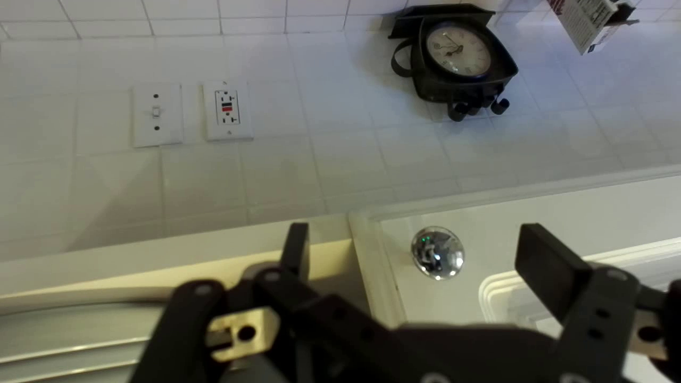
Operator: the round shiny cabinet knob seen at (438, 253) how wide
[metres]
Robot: roughly 0.028 metres
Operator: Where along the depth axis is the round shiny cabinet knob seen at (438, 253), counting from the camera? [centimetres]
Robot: roughly 21.3 centimetres
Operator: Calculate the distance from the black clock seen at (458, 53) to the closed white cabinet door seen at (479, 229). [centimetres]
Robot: roughly 54.7 centimetres
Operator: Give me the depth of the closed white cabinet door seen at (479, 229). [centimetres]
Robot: roughly 24.1 centimetres
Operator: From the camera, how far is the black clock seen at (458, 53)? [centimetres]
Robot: roughly 69.9 centimetres
